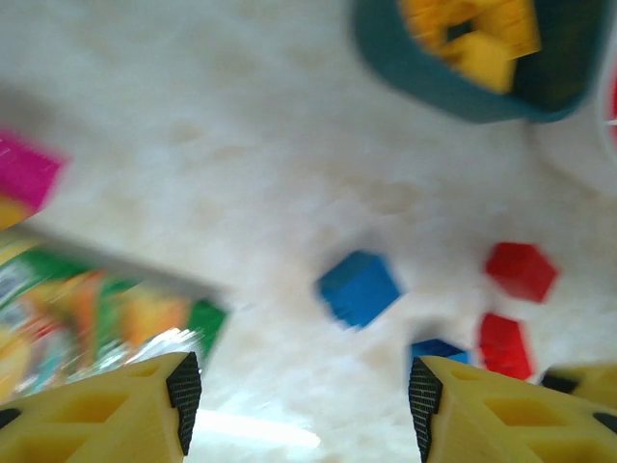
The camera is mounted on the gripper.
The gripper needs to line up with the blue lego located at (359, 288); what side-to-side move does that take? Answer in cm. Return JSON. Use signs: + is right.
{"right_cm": 3.3}
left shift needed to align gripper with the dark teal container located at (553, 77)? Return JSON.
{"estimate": false}
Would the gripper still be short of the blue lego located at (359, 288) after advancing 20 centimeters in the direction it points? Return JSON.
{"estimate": false}
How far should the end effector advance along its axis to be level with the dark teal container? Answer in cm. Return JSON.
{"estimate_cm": 21.6}
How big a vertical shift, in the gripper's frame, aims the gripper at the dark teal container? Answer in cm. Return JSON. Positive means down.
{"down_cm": -5.6}
